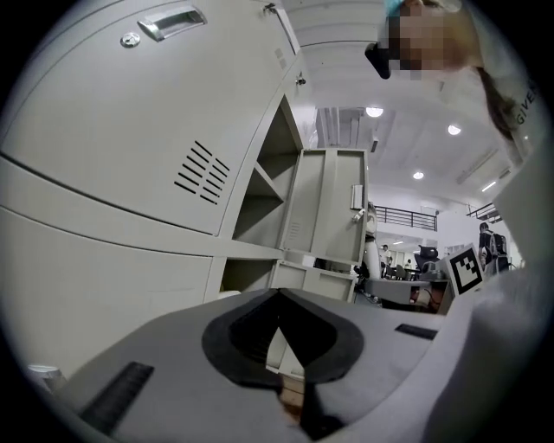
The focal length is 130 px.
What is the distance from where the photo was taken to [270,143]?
20.68 inches

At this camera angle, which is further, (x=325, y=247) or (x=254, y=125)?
(x=325, y=247)

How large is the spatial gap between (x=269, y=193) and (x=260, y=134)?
0.27 metres

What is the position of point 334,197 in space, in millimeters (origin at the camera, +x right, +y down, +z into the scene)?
(196, -82, 424)

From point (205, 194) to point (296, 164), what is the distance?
0.45m

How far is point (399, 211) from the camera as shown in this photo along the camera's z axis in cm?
508.1

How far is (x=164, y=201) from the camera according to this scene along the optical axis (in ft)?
0.37

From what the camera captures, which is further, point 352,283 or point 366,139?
point 366,139

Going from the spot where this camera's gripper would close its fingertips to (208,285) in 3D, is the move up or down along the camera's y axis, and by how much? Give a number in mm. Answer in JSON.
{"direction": "down", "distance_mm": 47}

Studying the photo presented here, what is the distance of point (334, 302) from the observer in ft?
0.25

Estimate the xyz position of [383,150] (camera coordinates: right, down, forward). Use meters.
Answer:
(4.072, -2.743, 3.815)

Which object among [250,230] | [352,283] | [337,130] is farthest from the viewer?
[337,130]

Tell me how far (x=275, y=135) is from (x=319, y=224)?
0.39 m

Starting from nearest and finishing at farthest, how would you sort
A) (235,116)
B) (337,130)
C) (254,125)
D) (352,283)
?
1. (235,116)
2. (254,125)
3. (352,283)
4. (337,130)

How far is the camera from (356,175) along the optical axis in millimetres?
415

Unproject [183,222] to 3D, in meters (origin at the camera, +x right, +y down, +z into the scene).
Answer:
(-0.111, 0.002, 0.136)

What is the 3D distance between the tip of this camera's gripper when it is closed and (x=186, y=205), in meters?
0.14

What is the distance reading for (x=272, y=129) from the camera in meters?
0.44

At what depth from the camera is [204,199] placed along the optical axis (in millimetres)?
159

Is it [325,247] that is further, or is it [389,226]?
[389,226]

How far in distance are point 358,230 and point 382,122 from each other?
535.2 cm

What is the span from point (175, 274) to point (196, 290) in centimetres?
4.4

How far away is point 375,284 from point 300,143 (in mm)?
531

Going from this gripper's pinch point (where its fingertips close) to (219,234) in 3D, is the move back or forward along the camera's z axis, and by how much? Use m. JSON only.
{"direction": "forward", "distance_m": 0.079}

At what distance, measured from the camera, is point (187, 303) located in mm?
143

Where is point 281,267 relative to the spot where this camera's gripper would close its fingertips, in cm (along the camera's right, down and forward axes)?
(0.6, 10.6, 32.4)

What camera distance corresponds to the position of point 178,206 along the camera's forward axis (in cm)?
12.8
